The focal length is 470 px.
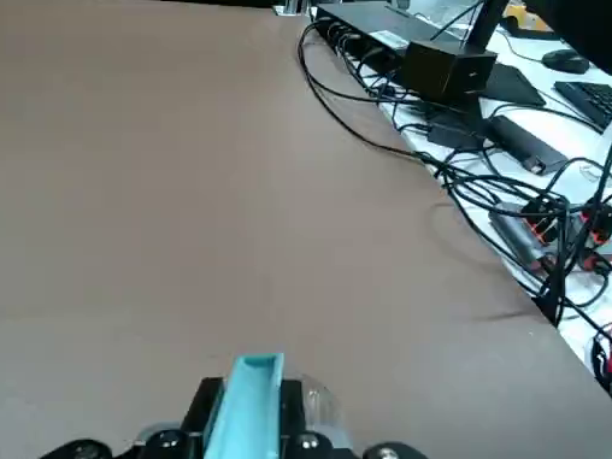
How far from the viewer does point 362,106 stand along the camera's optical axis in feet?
2.606

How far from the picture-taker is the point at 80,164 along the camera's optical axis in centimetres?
54.0

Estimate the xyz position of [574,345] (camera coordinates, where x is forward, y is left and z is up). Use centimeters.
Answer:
(49.8, -28.0, -12.2)

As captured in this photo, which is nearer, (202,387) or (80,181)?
(202,387)

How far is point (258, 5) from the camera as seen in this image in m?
1.059

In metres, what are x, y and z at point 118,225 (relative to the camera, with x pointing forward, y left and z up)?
(0.479, 0.197, 0.004)

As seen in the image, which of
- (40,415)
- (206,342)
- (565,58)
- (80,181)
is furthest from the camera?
(565,58)

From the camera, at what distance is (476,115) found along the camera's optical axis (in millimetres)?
819

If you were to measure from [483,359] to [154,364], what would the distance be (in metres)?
0.307

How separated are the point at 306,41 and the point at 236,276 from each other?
654 millimetres

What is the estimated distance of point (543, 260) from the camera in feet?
1.850

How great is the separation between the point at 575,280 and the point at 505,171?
0.225 metres

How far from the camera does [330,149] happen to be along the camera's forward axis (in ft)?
2.218

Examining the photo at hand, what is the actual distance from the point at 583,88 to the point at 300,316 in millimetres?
916

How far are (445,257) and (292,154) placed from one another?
24.3 cm

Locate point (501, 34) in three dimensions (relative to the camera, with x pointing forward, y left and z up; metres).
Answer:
(1.255, -0.502, 0.501)

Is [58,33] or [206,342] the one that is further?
[58,33]

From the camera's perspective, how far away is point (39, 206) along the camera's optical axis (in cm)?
47.5

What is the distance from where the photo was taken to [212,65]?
0.800m

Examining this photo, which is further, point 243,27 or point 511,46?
point 511,46

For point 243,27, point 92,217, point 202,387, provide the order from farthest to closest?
point 243,27
point 92,217
point 202,387

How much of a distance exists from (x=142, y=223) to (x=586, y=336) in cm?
49.0

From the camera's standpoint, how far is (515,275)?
55.7cm
